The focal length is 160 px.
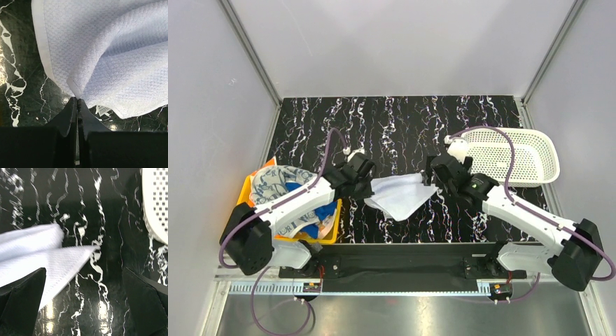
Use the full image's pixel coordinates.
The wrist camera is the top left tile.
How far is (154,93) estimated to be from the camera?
21.7 centimetres

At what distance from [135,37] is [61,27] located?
0.310 ft

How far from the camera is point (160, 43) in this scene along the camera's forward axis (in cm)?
19.7

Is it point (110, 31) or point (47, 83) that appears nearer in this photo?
point (110, 31)

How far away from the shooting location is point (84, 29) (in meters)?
0.193

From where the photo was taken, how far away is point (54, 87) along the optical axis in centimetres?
22.1

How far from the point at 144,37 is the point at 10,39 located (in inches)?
6.56

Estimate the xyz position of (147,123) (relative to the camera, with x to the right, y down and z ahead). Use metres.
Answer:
(0.116, 0.073, 0.295)

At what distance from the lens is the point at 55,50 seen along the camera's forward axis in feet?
0.637

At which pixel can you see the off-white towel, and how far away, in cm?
(124, 52), 18.9 cm

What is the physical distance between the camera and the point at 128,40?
203 mm

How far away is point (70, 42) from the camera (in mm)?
194

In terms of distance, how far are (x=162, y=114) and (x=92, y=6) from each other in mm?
227

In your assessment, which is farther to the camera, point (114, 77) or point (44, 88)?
point (44, 88)

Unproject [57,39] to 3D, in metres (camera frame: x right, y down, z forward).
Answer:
(-0.033, -0.054, 0.191)

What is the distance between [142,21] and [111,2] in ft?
0.149

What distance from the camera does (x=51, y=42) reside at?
0.191m

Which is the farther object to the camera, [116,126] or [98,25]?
[116,126]
